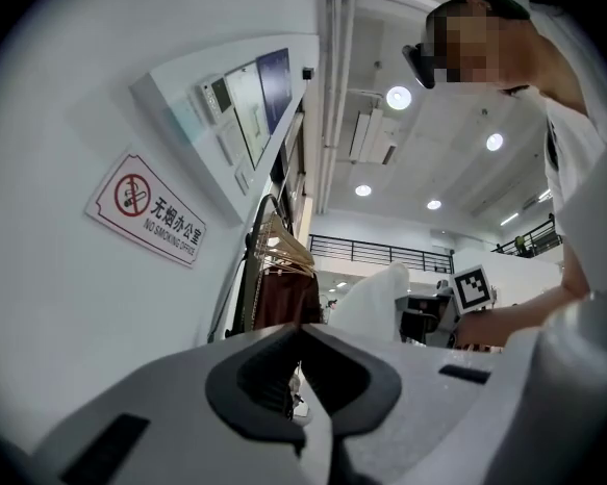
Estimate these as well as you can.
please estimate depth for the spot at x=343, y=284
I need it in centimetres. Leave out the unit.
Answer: 573.4
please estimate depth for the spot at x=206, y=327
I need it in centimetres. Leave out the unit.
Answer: 35.8
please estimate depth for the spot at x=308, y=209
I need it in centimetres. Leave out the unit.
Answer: 488.6
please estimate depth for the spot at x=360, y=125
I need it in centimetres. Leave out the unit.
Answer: 332.7
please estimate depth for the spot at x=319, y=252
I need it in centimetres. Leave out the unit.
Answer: 555.8
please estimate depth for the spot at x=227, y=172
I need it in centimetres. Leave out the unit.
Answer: 33.8
